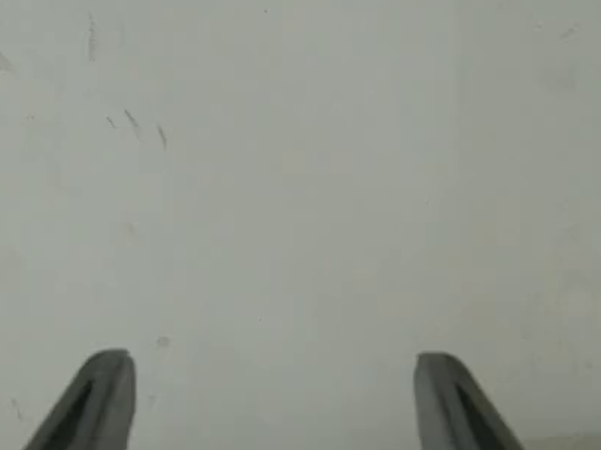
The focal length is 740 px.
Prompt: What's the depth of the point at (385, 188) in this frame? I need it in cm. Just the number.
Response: 51.7

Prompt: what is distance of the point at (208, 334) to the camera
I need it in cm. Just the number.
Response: 55.0

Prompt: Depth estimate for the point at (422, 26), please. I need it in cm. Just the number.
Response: 48.7

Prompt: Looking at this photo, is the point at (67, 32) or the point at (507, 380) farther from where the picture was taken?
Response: point at (507, 380)

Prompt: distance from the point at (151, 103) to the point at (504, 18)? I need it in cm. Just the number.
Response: 23.7

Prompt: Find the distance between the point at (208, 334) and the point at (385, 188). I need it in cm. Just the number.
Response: 17.1

